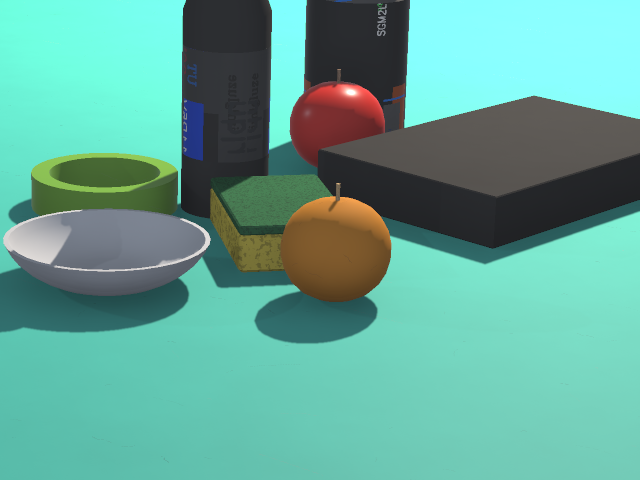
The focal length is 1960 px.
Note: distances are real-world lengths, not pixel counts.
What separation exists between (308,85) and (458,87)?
0.837 ft

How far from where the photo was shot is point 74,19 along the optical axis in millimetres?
1960

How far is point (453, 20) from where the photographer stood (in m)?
2.016

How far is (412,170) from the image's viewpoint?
132.9cm

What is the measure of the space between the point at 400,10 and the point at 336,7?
0.050 m

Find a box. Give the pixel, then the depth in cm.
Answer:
(493, 170), 133.5 cm

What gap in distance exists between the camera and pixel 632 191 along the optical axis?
4.576ft

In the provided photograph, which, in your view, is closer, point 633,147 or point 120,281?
point 120,281

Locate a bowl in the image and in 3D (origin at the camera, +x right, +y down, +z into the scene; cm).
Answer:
(106, 249), at (-13.5, 0.6, 123.7)

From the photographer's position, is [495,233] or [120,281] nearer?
[120,281]

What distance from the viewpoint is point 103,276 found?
1135 mm

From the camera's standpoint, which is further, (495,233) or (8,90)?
(8,90)

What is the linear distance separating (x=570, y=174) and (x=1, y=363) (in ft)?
1.476

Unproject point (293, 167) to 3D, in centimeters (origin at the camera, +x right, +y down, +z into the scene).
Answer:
(-2.0, -5.4, 146.0)

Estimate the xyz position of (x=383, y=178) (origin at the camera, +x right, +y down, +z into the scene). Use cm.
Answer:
(4.3, -4.2, 133.8)

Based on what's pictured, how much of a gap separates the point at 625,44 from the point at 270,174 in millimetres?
610

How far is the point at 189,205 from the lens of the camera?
4.387ft

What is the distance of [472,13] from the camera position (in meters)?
2.055

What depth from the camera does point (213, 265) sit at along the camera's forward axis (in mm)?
1235
